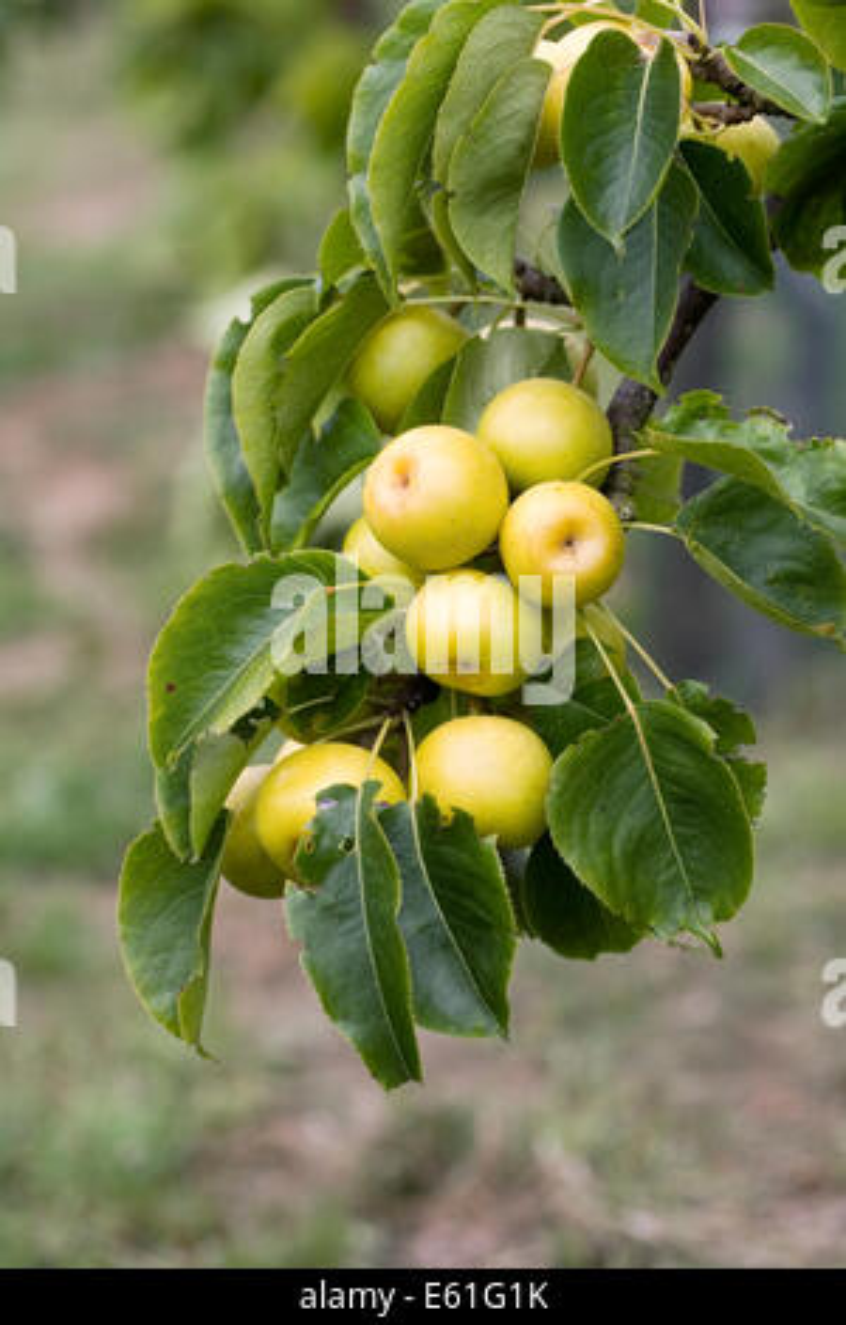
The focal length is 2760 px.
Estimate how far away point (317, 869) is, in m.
0.84
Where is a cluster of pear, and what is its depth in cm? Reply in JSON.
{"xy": [455, 587], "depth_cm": 84.7}
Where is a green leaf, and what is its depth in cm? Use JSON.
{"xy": [356, 934], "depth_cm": 83.7}
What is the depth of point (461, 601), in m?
0.84
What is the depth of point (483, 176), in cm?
85.9
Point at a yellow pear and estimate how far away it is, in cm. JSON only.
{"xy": [435, 497], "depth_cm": 83.2}
